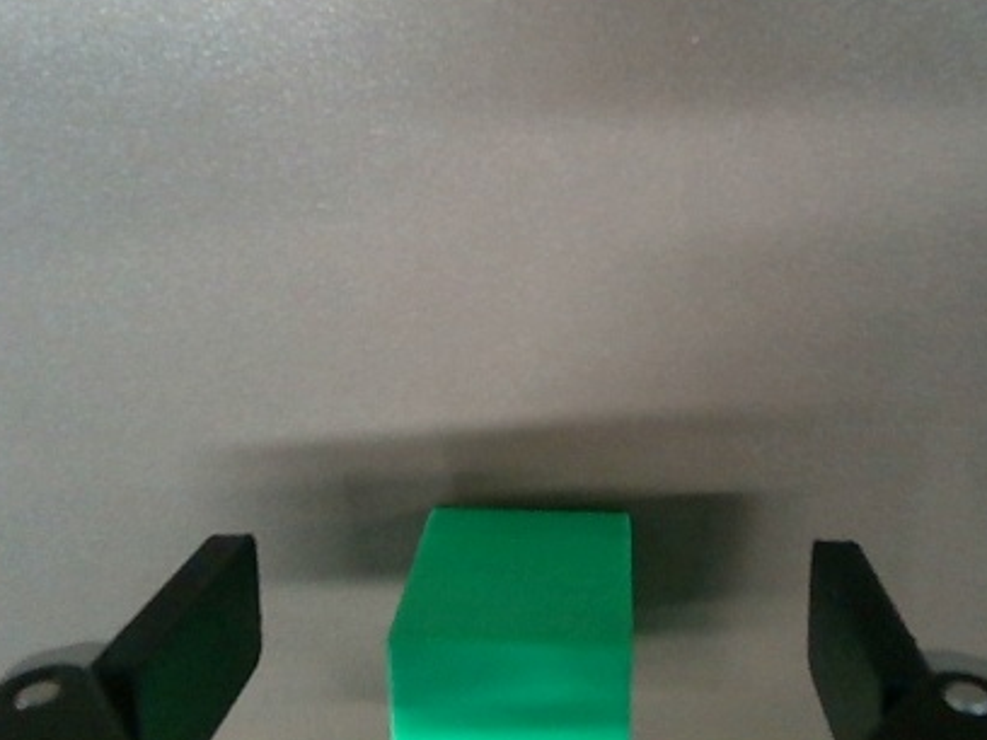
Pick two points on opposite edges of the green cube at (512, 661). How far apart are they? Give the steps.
True size ≈ 3.3 cm
Endpoints: (390, 661), (630, 661)
Apparent size = 630 − 390 = 240 px
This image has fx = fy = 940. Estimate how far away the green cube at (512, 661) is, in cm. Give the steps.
Distance = focal length × true size / apparent size = 940 × 3.3 / 240 = 12.9 cm
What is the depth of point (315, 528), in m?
0.165
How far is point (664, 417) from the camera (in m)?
0.157
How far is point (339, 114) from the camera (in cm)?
14.6
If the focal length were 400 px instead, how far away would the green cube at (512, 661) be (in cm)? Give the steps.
Distance = focal length × true size / apparent size = 400 × 3.3 / 240 = 5.5 cm
